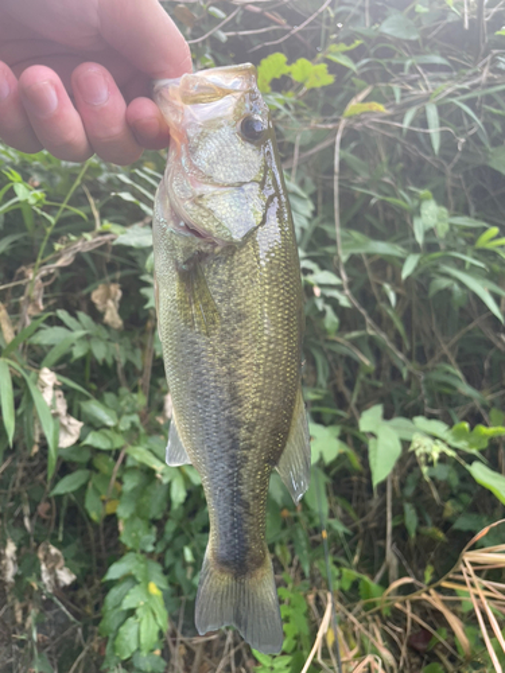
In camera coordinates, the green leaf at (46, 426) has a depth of 38 cm.
